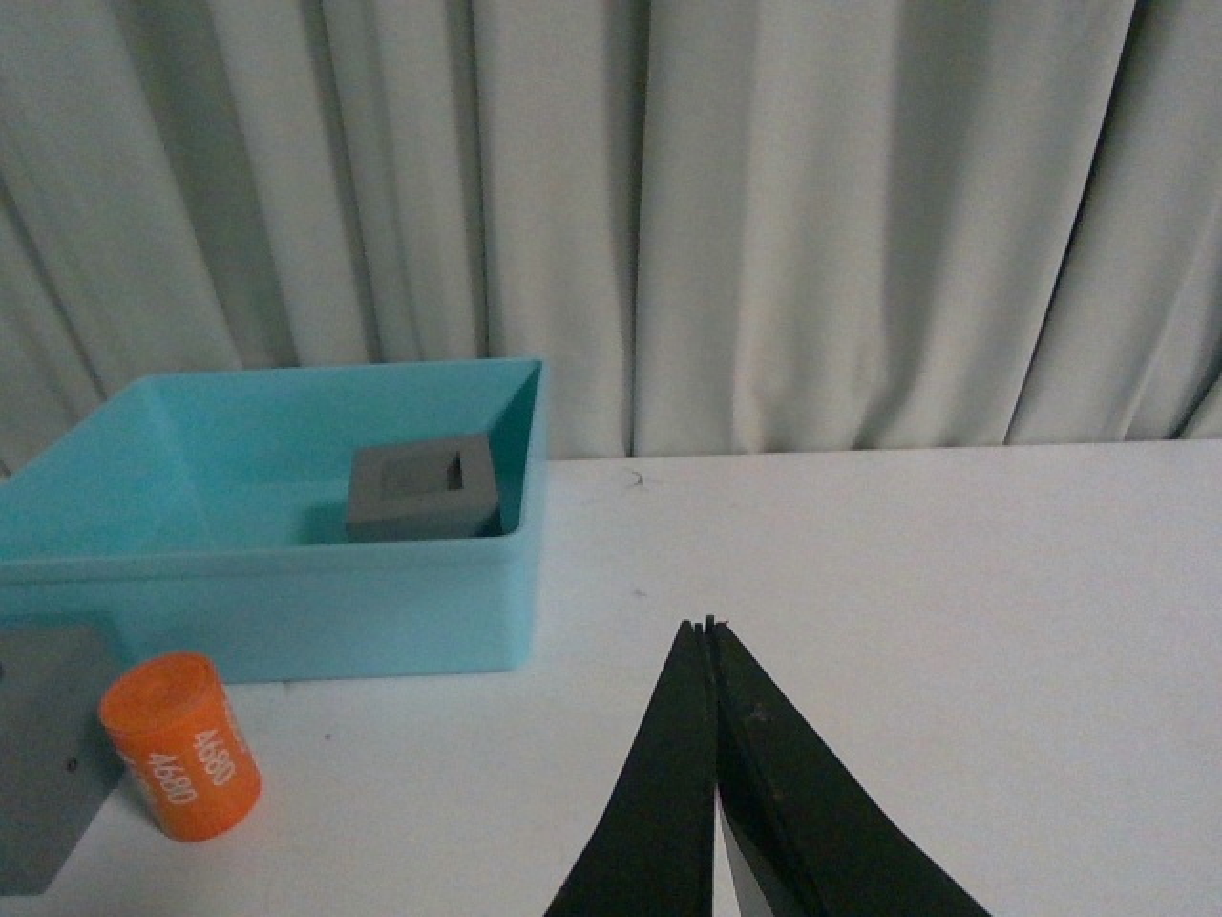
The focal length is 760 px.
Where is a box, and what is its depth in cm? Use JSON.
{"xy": [180, 524], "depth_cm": 59.0}
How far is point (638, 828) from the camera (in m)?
0.064
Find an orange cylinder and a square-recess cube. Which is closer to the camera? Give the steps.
Orange cylinder: pixel (167, 717), depth ≈ 32.4 cm
Square-recess cube: pixel (430, 488), depth ≈ 49.5 cm
Comparison: 32.4 < 49.5
Closer to the camera: orange cylinder
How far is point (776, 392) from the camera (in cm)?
63.1
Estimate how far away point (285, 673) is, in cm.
44.1
